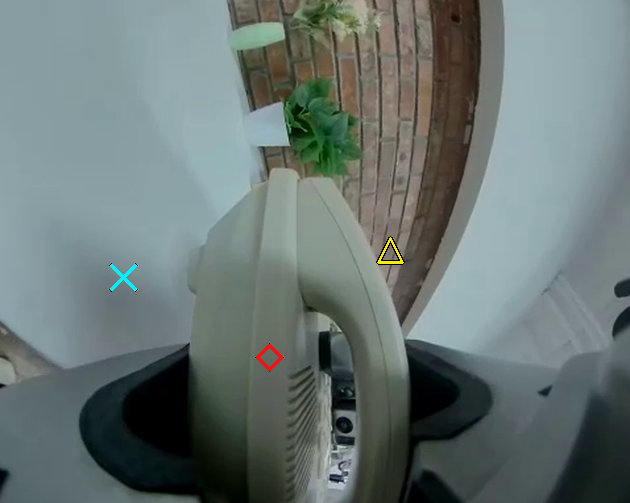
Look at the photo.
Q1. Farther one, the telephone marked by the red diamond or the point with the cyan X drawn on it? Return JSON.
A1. {"estimate": "point with the cyan X drawn on it"}

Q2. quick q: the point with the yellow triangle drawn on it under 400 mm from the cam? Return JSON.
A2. {"estimate": false}

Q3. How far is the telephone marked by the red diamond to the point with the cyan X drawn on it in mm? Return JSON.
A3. {"estimate_mm": 132}

